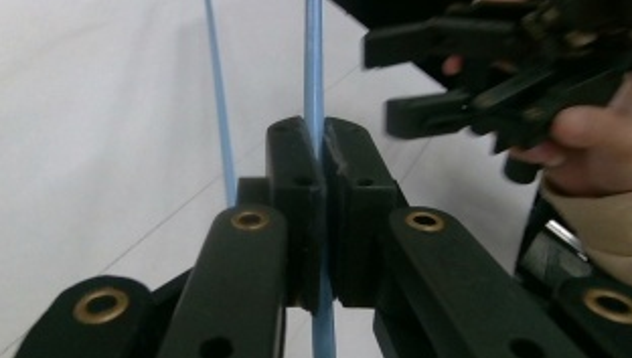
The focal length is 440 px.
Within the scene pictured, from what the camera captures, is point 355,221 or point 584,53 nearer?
point 355,221

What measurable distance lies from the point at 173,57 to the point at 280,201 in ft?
0.854

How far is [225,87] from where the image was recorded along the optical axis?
31.8 cm

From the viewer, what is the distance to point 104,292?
0.062 m

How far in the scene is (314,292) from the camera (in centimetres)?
9.2

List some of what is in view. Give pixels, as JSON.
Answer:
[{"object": "wire", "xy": [314, 73]}]

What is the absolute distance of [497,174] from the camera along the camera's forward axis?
402 millimetres

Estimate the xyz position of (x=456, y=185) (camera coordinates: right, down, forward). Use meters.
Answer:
(0.114, 0.005, 0.368)

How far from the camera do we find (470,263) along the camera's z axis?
2.75 inches

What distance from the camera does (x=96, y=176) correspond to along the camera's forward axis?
227 millimetres

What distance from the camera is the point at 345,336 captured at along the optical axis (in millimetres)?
240

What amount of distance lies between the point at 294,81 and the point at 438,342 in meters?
0.315

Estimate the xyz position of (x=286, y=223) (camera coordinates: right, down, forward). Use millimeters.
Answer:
(-5, 8, 80)

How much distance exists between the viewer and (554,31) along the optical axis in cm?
24.6

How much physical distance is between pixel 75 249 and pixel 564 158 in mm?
279

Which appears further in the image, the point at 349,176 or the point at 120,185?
the point at 120,185

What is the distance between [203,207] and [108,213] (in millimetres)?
52

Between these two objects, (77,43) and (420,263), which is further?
(77,43)
